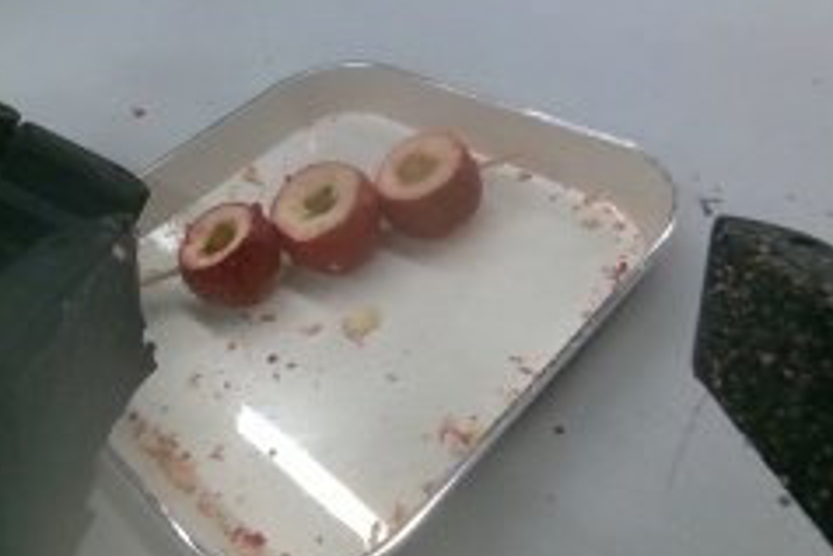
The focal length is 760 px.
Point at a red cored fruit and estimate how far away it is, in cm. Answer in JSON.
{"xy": [327, 208], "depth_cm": 21.7}
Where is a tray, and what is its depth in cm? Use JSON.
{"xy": [327, 400], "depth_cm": 18.2}
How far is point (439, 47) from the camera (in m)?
0.31
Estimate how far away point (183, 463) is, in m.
0.18
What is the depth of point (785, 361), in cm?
8.1
